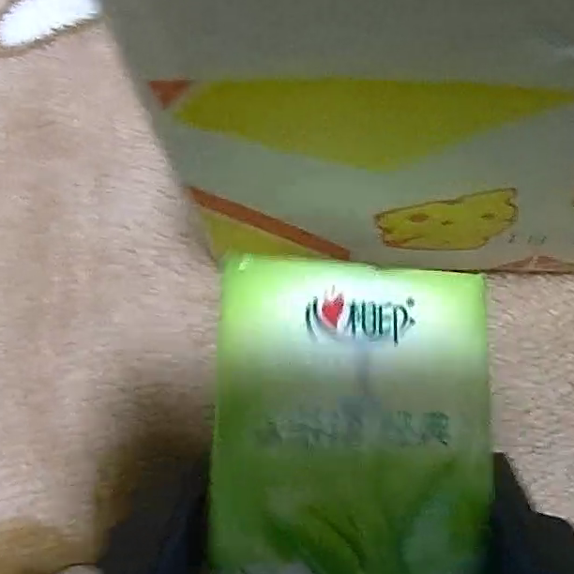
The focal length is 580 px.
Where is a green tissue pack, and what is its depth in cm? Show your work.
Pixel: (354, 427)
Edge pixels: (212, 457), (491, 455)
Apparent span = sqrt((491 - 212)^2 + (457 - 455)^2) = 279 px
Actual span ≈ 4.9 cm
Depth = focal length * actual span / apparent span = 580 * 4.9 / 279 = 10.2 cm
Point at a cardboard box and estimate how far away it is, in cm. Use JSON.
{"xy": [432, 7], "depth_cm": 5.4}
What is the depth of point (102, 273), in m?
0.13
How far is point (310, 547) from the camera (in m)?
0.09
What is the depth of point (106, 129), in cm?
14.5
